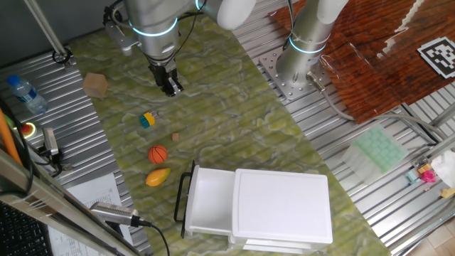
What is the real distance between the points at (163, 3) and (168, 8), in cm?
1.9
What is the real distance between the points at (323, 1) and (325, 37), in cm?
17.2
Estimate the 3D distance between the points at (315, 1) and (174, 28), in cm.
42.5
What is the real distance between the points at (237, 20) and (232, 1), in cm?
4.8
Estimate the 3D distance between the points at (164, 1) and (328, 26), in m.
0.570
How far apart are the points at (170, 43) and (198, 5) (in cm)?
11.4
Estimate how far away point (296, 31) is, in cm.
104.1
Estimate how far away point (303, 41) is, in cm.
104.5
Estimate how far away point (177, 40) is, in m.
0.752
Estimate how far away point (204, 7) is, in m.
0.643
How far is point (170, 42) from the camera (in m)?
0.725
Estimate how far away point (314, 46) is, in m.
1.055
